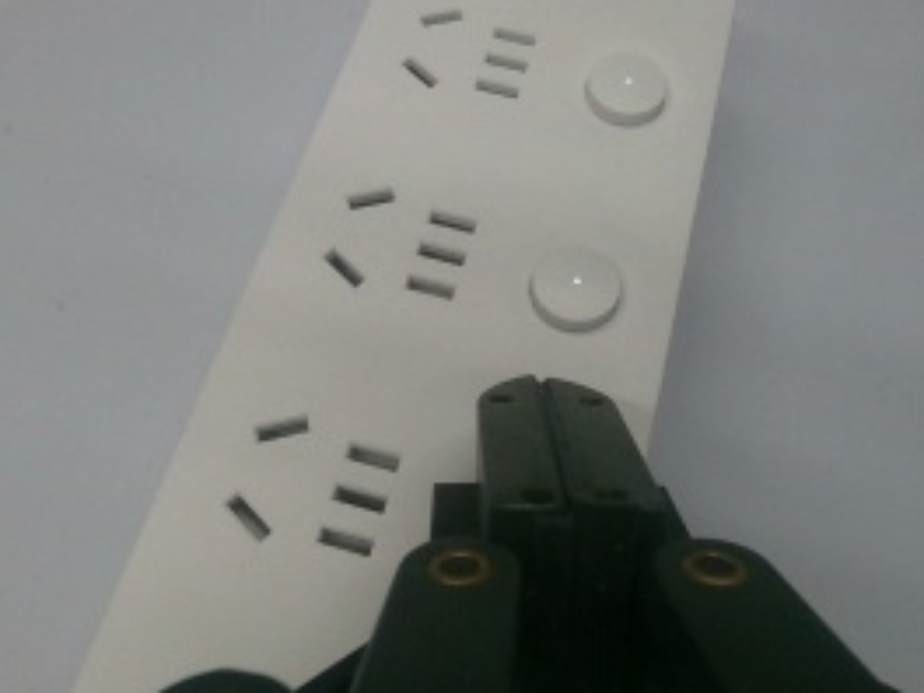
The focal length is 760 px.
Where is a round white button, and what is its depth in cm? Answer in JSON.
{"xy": [628, 78], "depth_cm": 13.5}
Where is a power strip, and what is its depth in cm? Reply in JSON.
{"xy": [474, 257], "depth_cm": 12.3}
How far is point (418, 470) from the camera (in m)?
0.110
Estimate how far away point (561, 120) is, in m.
0.133
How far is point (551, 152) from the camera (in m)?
0.131
